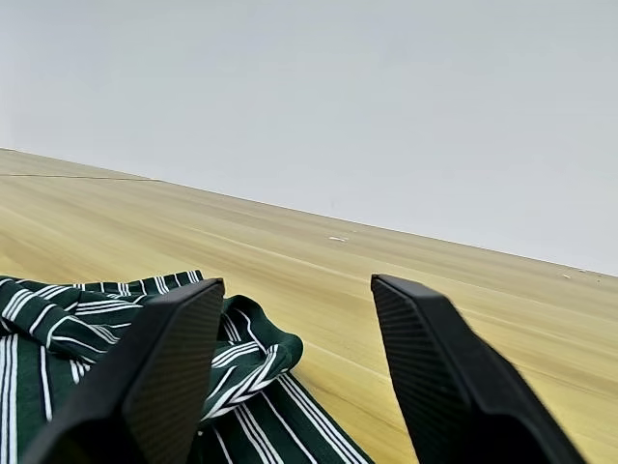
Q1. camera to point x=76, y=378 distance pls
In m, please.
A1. Roughly 0.16 m.

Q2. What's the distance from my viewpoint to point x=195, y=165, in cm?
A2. I'd estimate 78 cm.

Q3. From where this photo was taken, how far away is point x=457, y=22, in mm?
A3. Somewhere near 476 mm.

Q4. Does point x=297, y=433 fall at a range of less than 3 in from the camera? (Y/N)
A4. N

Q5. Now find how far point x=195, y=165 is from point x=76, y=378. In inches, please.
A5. Estimated: 28 in.

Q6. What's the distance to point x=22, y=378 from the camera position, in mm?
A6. 152 mm.

